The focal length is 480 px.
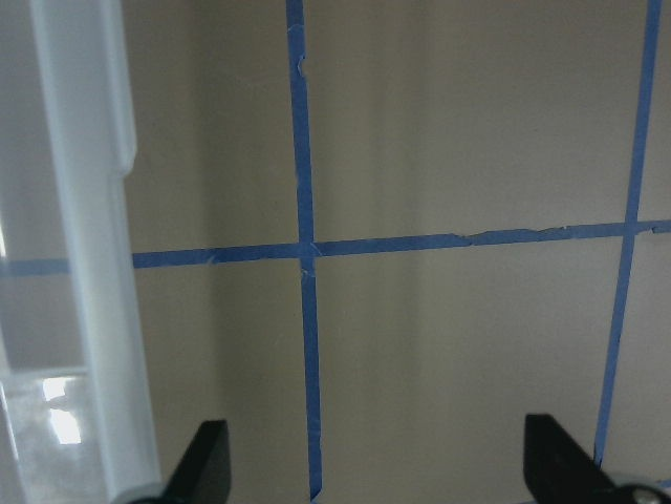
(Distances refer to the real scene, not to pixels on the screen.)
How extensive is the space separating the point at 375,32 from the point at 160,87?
13.2 centimetres

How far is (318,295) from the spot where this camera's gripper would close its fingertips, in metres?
0.177

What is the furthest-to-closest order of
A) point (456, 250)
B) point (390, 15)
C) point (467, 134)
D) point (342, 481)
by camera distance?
point (342, 481) > point (456, 250) > point (467, 134) > point (390, 15)

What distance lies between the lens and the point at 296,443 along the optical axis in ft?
1.183

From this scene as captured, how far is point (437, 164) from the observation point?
0.320 m

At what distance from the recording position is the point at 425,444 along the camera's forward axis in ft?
1.240

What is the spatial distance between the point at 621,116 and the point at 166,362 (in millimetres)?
352

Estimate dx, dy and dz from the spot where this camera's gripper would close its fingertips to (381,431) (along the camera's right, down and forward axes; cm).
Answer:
(1.9, 7.9, 20.9)

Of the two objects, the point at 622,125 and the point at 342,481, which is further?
the point at 342,481

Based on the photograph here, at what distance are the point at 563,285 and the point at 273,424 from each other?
0.237 m

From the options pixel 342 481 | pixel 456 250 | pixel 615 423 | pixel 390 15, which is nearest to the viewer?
pixel 390 15

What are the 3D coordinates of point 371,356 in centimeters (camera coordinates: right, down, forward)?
(2.2, 7.8, 35.0)

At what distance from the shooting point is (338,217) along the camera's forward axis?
31.9 centimetres

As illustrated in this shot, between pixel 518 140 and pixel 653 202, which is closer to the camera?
pixel 518 140

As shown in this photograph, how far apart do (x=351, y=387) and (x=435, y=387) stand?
6.4 cm

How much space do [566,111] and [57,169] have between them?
324mm

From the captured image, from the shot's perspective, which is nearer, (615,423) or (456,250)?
(456,250)

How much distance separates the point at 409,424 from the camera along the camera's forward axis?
37.1 cm

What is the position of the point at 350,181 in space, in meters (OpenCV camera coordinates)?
(0.006, -0.044, 0.314)

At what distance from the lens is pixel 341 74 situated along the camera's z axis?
29.6 centimetres

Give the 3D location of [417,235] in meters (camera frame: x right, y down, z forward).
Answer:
(0.052, -0.009, 0.331)

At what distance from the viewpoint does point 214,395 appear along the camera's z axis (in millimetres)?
341

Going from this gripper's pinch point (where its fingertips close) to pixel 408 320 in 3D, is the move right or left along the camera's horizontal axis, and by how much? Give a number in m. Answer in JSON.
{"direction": "right", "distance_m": 0.037}

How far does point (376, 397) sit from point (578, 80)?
26.0 centimetres

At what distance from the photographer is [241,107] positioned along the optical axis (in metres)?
0.293

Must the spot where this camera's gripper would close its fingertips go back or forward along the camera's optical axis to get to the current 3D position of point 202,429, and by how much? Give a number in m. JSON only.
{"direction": "back", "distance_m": 0.022}

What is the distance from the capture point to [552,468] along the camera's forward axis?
126 millimetres
